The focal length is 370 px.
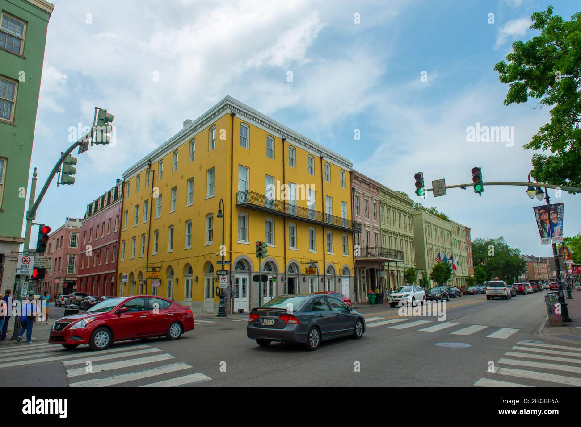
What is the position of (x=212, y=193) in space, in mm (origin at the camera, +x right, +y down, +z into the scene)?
(-6002, -1539, 28062)

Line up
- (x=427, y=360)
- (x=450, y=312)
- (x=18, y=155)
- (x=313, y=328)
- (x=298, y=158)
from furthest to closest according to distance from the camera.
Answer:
(x=298, y=158) → (x=450, y=312) → (x=18, y=155) → (x=313, y=328) → (x=427, y=360)

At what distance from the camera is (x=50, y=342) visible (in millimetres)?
9883

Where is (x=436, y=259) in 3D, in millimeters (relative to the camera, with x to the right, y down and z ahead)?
(19076, 5959, 47938)

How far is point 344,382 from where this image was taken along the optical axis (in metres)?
6.22

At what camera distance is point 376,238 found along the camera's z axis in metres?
44.0

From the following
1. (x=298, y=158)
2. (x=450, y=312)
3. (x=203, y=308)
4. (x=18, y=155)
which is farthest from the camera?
(x=298, y=158)

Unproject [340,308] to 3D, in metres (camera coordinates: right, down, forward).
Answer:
(1.51, 2.88, 11.09)

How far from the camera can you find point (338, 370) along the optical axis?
716cm

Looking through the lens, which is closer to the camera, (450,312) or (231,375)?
(231,375)

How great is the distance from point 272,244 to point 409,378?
22805 mm

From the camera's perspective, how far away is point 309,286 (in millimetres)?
32281

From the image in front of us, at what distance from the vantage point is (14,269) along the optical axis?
1592cm

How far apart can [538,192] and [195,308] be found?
2234 cm

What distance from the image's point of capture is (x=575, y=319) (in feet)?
54.6

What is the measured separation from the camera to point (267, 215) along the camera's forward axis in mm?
29031

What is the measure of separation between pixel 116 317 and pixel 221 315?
39.1ft

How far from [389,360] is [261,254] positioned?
1442cm

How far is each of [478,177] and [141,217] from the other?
3325 cm

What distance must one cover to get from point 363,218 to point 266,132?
1717 centimetres

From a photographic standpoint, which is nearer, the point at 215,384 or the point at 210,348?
the point at 215,384

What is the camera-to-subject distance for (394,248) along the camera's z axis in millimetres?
47562
